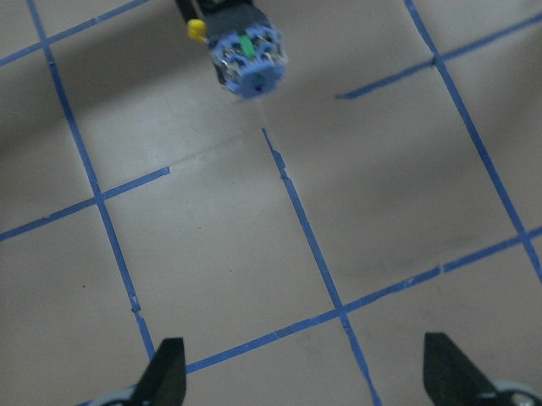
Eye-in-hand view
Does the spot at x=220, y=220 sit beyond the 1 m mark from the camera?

No.

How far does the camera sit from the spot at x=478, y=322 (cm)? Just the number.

47.1

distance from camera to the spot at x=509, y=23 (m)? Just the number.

0.509

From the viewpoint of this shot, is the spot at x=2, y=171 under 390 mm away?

No.

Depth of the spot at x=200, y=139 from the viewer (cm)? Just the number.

52.2

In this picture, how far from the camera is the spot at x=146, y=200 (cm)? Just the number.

51.8

